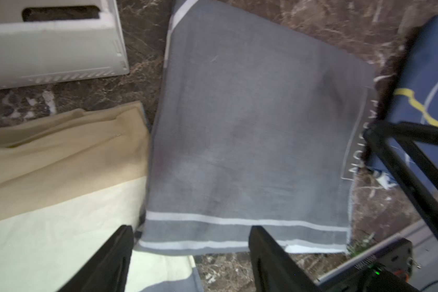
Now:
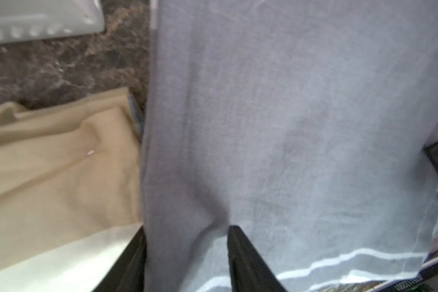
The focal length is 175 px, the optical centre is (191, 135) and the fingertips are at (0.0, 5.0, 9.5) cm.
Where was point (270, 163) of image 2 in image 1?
[225, 143]
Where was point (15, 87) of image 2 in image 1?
[81, 101]
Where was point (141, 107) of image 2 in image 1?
[146, 112]
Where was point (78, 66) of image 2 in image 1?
[114, 90]
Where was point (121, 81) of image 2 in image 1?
[135, 98]
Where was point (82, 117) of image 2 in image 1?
[117, 114]
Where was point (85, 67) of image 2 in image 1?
[117, 91]
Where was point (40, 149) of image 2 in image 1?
[93, 129]
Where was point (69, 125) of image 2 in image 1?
[109, 118]
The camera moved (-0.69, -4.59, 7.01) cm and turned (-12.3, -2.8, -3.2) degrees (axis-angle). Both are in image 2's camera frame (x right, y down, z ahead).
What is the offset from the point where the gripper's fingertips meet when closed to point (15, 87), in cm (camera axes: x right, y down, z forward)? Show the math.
In image 1: (81, 101)
Lens distortion: small
Without the rotation = (81, 101) rotated by (12.3, 2.8, 3.2) degrees = (89, 55)
Disparity in x = 89 − 15 = 74 px
Pixels from centre = 89 − 191 = -102 px
Depth = (focal length × move right − pixels from centre × move ahead) / disparity = (175 × (-0.69) − (-102) × 7.01) / 74 = (-120.75 − (-715.02)) / 74 = 594.27 / 74 = 8.0 cm
Right of the camera = (x − centre x) × depth / focal length = (15 − 191) × 8.0 / 175 = -8.0 cm
Down from the camera = (y − centre y) × depth / focal length = (87 − 135) × 8.0 / 175 = -2.2 cm
From the fingertips = (right, down, depth) − fingertips = (-8.0, -2.2, 8.0) − (0.0, 5.0, 9.5) = (-8.0, -7.2, -1.5) cm
Between the fingers? no
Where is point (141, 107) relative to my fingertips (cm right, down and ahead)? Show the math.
In image 1: (146, 112)
Lens distortion: small
Without the rotation = (146, 112) rotated by (12.3, 2.8, 3.2) degrees = (155, 70)
Disparity in y = 70 − 107 = -37 px
Pixels from centre = 70 − 135 = -65 px
Depth = (focal length × move down − pixels from centre × move ahead) / disparity = (175 × (-4.59) − (-65) × 7.01) / (-37) = (-803.25 − (-455.65)) / (-37) = -347.6 / (-37) = 9.4 cm
Right of the camera = (x − centre x) × depth / focal length = (141 − 191) × 9.4 / 175 = -2.7 cm
Down from the camera = (y − centre y) × depth / focal length = (107 − 135) × 9.4 / 175 = -1.5 cm
From the fingertips = (right, down, depth) − fingertips = (-2.7, -1.5, 9.4) − (0.0, 5.0, 9.5) = (-2.7, -6.5, -0.1) cm
Between the fingers? no
